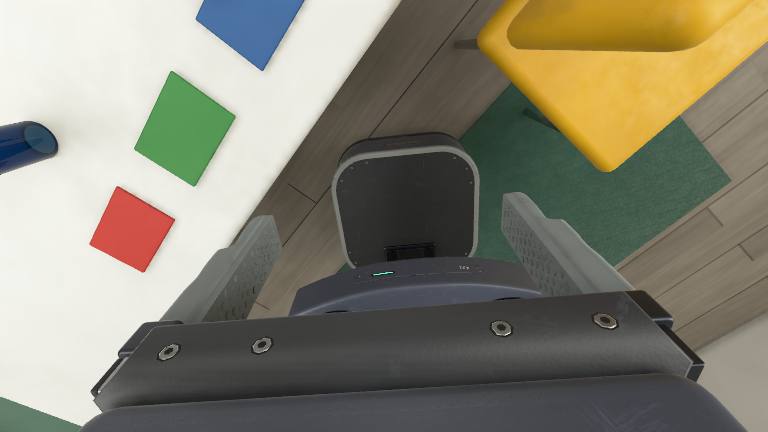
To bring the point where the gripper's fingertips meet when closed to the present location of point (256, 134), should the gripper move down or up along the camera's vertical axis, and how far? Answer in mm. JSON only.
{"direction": "up", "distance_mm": 114}

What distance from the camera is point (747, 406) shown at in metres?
1.49

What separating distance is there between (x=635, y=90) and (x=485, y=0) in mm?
586

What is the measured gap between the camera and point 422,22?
1064 millimetres

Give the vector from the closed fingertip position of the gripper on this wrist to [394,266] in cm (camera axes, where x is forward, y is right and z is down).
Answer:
(41.6, 1.6, 8.6)

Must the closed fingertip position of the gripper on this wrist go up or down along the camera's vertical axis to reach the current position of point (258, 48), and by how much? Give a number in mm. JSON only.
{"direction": "up", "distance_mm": 206}

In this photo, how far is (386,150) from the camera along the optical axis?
3.318ft

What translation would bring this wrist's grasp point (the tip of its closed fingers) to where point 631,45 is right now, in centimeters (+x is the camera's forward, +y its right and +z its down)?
(10.5, 19.9, -14.2)

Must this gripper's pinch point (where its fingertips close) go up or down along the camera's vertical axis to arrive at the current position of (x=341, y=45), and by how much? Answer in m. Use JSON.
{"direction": "up", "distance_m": 0.211}

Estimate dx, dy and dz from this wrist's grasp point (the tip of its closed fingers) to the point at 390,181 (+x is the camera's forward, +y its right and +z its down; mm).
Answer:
(882, 19, -112)

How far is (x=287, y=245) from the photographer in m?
1.45

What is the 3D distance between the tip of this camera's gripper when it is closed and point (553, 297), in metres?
0.10

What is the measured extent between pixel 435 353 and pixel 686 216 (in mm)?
1820

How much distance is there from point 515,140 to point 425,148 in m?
0.43

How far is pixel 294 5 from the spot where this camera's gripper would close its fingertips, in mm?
342

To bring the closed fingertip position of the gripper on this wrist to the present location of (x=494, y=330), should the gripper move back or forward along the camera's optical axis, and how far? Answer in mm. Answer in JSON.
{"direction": "back", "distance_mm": 97}

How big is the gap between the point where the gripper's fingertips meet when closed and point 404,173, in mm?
882

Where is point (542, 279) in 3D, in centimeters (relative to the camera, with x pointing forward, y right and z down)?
(12.0, 5.7, 2.3)

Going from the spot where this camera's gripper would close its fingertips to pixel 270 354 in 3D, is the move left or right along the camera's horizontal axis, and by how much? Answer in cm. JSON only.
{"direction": "left", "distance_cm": 2.5}

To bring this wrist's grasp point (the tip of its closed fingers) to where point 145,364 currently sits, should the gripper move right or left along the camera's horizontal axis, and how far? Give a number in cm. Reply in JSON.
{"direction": "left", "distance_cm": 5.2}
